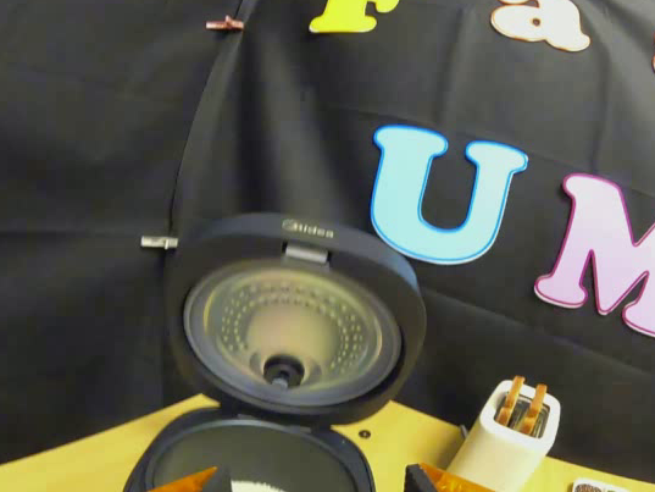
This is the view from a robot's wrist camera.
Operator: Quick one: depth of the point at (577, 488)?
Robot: The scene depth at the point at (577, 488) is 459 mm.
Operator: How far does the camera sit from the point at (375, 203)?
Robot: Looking through the camera, the point at (375, 203) is about 850 mm away.
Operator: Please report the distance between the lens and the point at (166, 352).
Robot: The distance between the lens and the point at (166, 352) is 1001 mm.
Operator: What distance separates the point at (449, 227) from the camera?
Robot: The distance from the camera to the point at (449, 227) is 781 mm.
